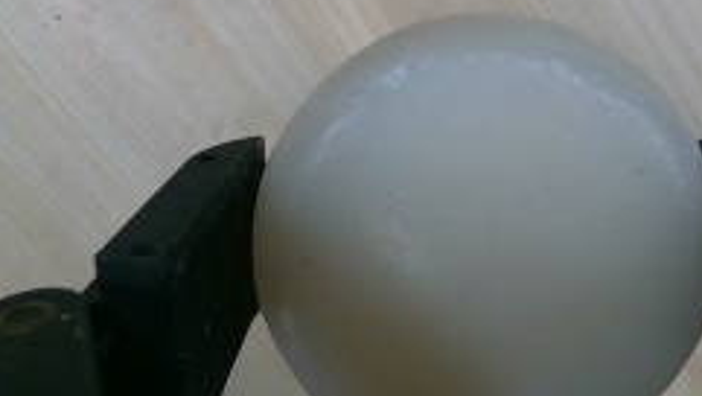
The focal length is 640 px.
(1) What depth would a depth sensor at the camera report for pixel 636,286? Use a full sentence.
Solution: The depth of pixel 636,286 is 7.9cm.
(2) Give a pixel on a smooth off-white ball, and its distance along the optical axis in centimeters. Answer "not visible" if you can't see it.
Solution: 487,240, 7.9cm
